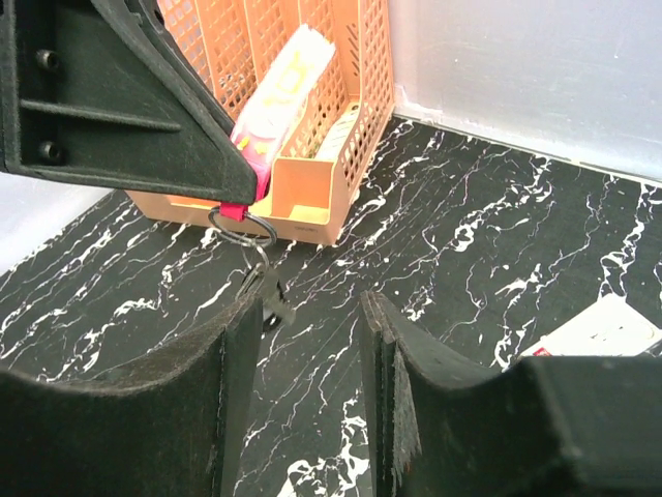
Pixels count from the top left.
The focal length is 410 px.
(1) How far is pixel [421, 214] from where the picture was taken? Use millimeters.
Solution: 531
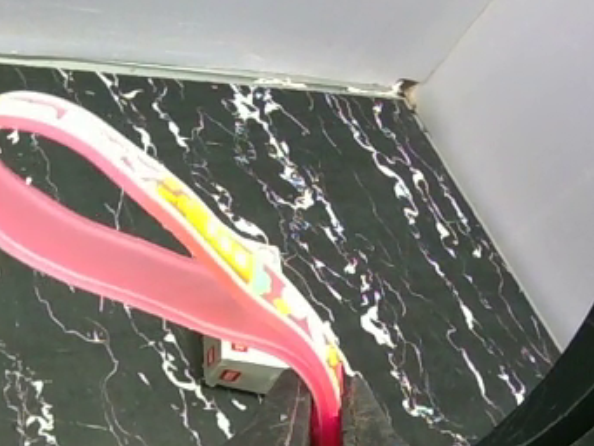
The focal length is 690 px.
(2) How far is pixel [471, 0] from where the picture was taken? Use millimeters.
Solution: 827
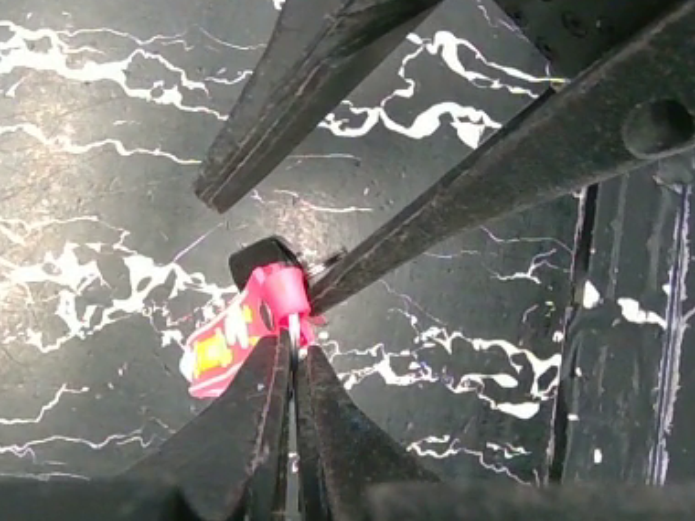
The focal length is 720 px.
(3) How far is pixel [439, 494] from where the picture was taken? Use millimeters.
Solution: 34
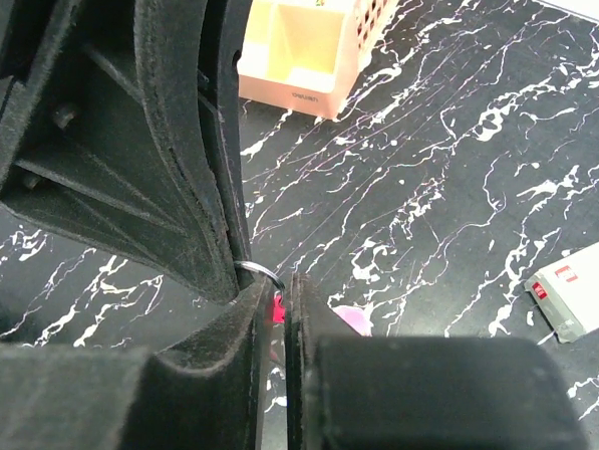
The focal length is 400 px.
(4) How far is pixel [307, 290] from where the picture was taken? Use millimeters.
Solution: 117
